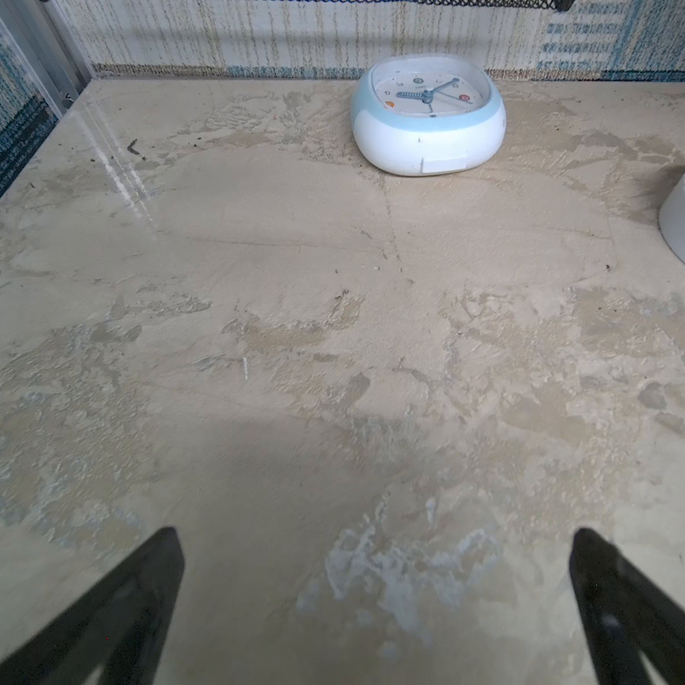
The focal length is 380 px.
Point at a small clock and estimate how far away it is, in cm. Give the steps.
Position in the image: (428, 115)
Edges: (352, 120), (504, 107)
Apparent span = sqrt((504 - 352)^2 + (120 - 107)^2) = 153 px
Actual span: about 9.9 cm
Depth = focal length * actual span / apparent span = 380 * 9.9 / 153 = 24.6 cm
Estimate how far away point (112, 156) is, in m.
0.278
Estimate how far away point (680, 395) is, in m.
0.179
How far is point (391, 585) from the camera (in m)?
0.141
